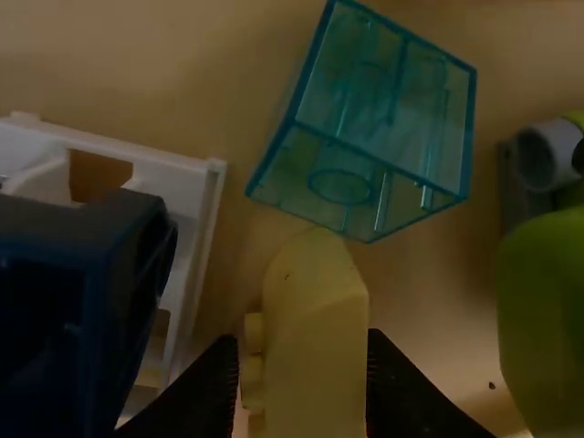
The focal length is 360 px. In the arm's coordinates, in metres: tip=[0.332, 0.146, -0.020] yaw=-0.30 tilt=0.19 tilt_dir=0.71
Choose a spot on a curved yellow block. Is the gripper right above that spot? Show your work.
Curved yellow block: pixel (315, 328)
Spot straight below the gripper: (301, 351)
Gap right in the picture ≈ 0.000 m
Gap up in the picture ≈ 0.022 m
Picture right, in the arm's axes = (cos(yaw), sin(yaw)) = (cos(-0.30), sin(-0.30)) = (0.955, -0.296)
Picture up, in the arm's axes = (-sin(yaw), cos(yaw)) = (0.296, 0.955)
Move = gap right · picture right + gap up · picture up = 0.000 · (0.955, -0.296) + 0.022 · (0.296, 0.955) = (0.007, 0.021) m
Goal = tip + move = (0.332, 0.146) + (0.007, 0.021) = (0.339, 0.167) m
Length of the move = √(0.007² + 0.021²) = 0.022 m
Lined up (within 0.02 m)? 0.022 ≥ 0.02, so no
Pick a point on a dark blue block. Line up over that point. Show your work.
Dark blue block: pixel (54, 301)
Spot straight below the gripper: (301, 351)
Gap right in the picture ≈ -0.032 m
Gap up in the picture ≈ 0.040 m
Picture right, in the arm's axes = (cos(yaw), sin(yaw)) = (cos(-0.30), sin(-0.30)) = (0.955, -0.296)
Picture up, in the arm's axes = (-sin(yaw), cos(yaw)) = (0.296, 0.955)
Move = gap right · picture right + gap up · picture up = -0.032 · (0.955, -0.296) + 0.040 · (0.296, 0.955) = (-0.019, 0.048) m
Goal = tip + move = (0.332, 0.146) + (-0.019, 0.048) = (0.313, 0.194) m
Length of the move = √((-0.019)² + 0.048²) = 0.052 m
Lined up before the move (within 0.02 m)? 0.052 ≥ 0.02, so no
